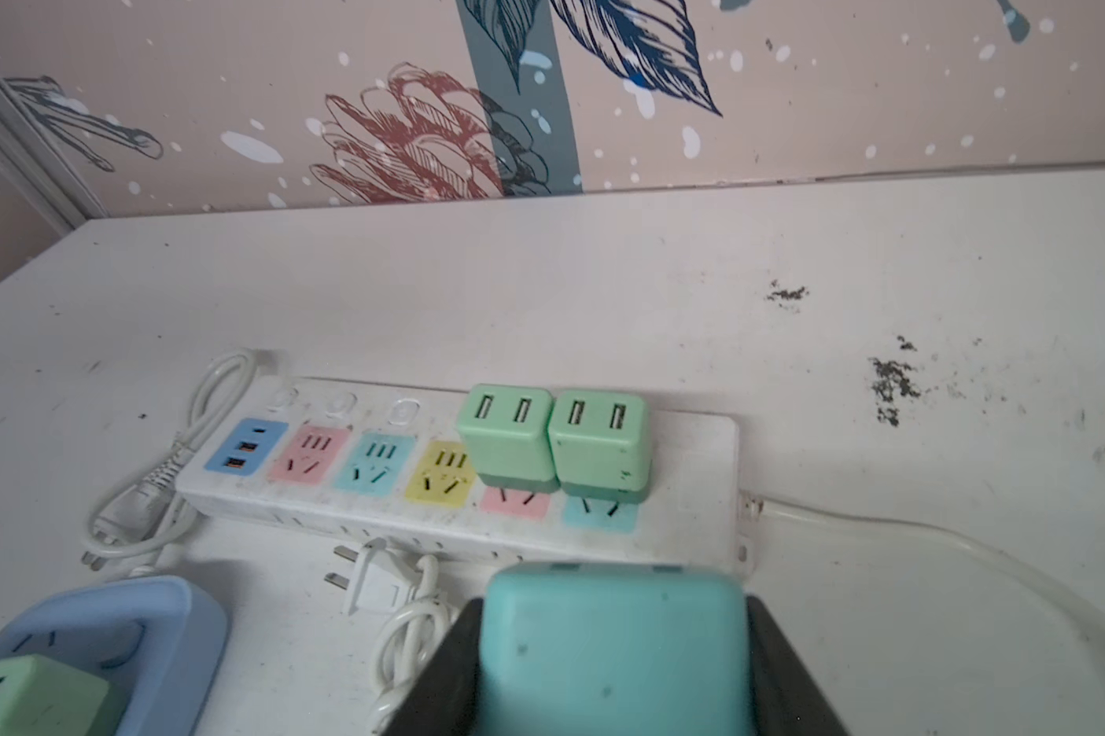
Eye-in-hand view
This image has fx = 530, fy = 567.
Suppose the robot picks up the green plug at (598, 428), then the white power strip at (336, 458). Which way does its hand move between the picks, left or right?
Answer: left
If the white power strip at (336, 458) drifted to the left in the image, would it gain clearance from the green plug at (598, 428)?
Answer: yes
